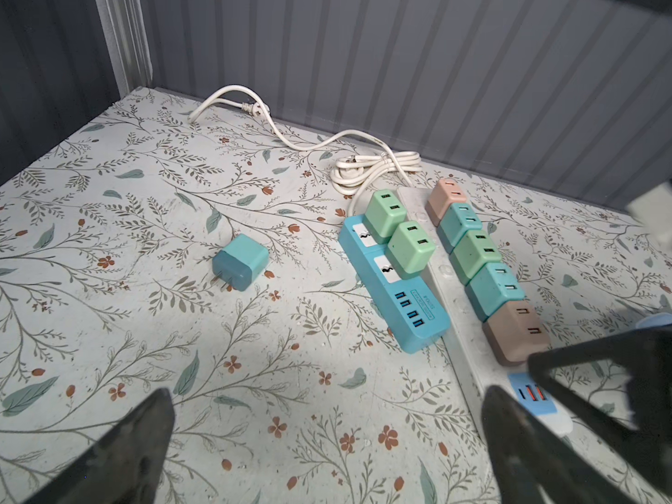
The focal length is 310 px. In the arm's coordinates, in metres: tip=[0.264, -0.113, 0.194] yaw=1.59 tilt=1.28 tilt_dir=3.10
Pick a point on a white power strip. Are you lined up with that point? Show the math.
White power strip: pixel (446, 286)
Spot straight below the gripper: (272, 503)
Gap right in the picture ≈ 0.168 m
Gap up in the picture ≈ 0.173 m
Picture right, in the arm's axes = (cos(yaw), sin(yaw)) = (cos(1.59), sin(1.59)) = (-0.019, 1.000)
Picture up, in the arm's axes = (-sin(yaw), cos(yaw)) = (-1.000, -0.019)
Move = gap right · picture right + gap up · picture up = 0.168 · (-0.019, 1.000) + 0.173 · (-1.000, -0.019) = (-0.176, 0.165) m
Goal = tip + move = (0.264, -0.113) + (-0.176, 0.165) = (0.088, 0.052) m
Distance to move = √((-0.176)² + 0.165²) = 0.241 m
Lined up (within 0.02 m)? 0.241 ≥ 0.02, so no
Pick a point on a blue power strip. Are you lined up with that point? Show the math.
Blue power strip: pixel (410, 315)
Spot straight below the gripper: (272, 503)
Gap right in the picture ≈ 0.119 m
Gap up in the picture ≈ 0.134 m
Picture right, in the arm's axes = (cos(yaw), sin(yaw)) = (cos(1.59), sin(1.59)) = (-0.019, 1.000)
Picture up, in the arm's axes = (-sin(yaw), cos(yaw)) = (-1.000, -0.019)
Move = gap right · picture right + gap up · picture up = 0.119 · (-0.019, 1.000) + 0.134 · (-1.000, -0.019) = (-0.136, 0.116) m
Goal = tip + move = (0.264, -0.113) + (-0.136, 0.116) = (0.128, 0.003) m
Distance to move = √((-0.136)² + 0.116²) = 0.179 m
Lined up (within 0.02 m)? 0.179 ≥ 0.02, so no
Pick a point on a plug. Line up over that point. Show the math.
Plug: pixel (240, 262)
Spot straight below the gripper: (272, 503)
Gap right in the picture ≈ -0.056 m
Gap up in the picture ≈ 0.172 m
Picture right, in the arm's axes = (cos(yaw), sin(yaw)) = (cos(1.59), sin(1.59)) = (-0.019, 1.000)
Picture up, in the arm's axes = (-sin(yaw), cos(yaw)) = (-1.000, -0.019)
Move = gap right · picture right + gap up · picture up = -0.056 · (-0.019, 1.000) + 0.172 · (-1.000, -0.019) = (-0.171, -0.059) m
Goal = tip + move = (0.264, -0.113) + (-0.171, -0.059) = (0.093, -0.172) m
Distance to move = √((-0.171)² + (-0.059)²) = 0.181 m
Lined up already (within 0.02 m)? 0.181 ≥ 0.02, so no
